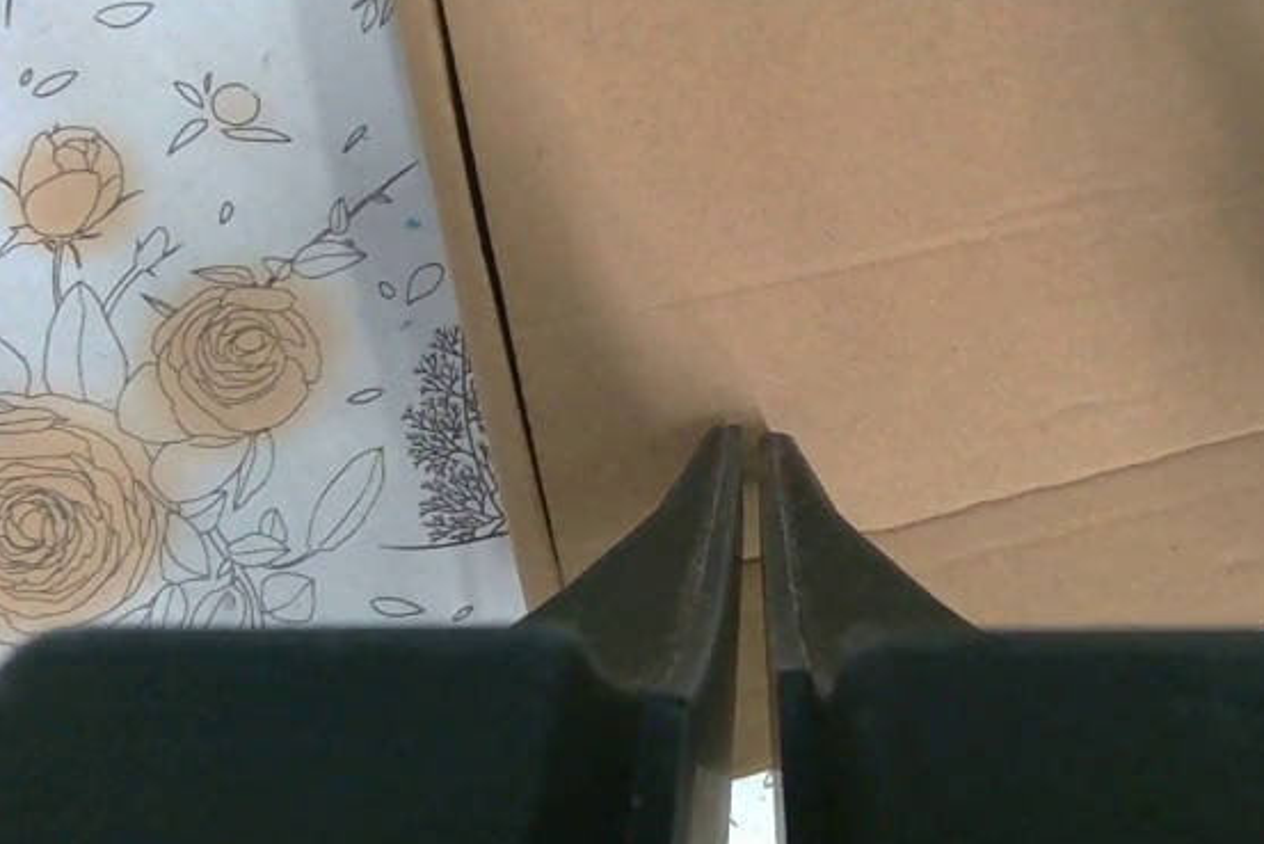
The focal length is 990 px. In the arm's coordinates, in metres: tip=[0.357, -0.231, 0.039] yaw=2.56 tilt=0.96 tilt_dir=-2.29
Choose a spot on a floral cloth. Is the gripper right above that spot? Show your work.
Floral cloth: pixel (142, 426)
Going straight down, the gripper lands at: (753, 451)
Offset right in the image ≈ -0.099 m
Offset up in the image ≈ 0.003 m
Image right, in the arm's axes = (cos(yaw), sin(yaw)) = (cos(2.56), sin(2.56)) = (-0.836, 0.549)
Image up, in the arm's axes = (-sin(yaw), cos(yaw)) = (-0.549, -0.836)
Move = offset right × image right + offset up × image up = -0.099 × (-0.836, 0.549) + 0.003 × (-0.549, -0.836) = (0.081, -0.057) m
Goal = tip + move = (0.357, -0.231) + (0.081, -0.057) = (0.438, -0.288) m
Length of the move = √(0.081² + (-0.057)²) = 0.099 m
Lined up (within 0.02 m)? 0.099 ≥ 0.02, so no
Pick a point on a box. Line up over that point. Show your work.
Box: pixel (997, 113)
Going straight down, the gripper lands at: (753, 451)
Offset right in the image ≈ 0.040 m
Offset up in the image ≈ 0.056 m
Image right, in the arm's axes = (cos(yaw), sin(yaw)) = (cos(2.56), sin(2.56)) = (-0.836, 0.549)
Image up, in the arm's axes = (-sin(yaw), cos(yaw)) = (-0.549, -0.836)
Move = offset right × image right + offset up × image up = 0.040 × (-0.836, 0.549) + 0.056 × (-0.549, -0.836) = (-0.064, -0.025) m
Goal = tip + move = (0.357, -0.231) + (-0.064, -0.025) = (0.293, -0.256) m
Length of the move = √((-0.064)² + (-0.025)²) = 0.069 m
Already lined up (within 0.02 m)? 0.069 ≥ 0.02, so no
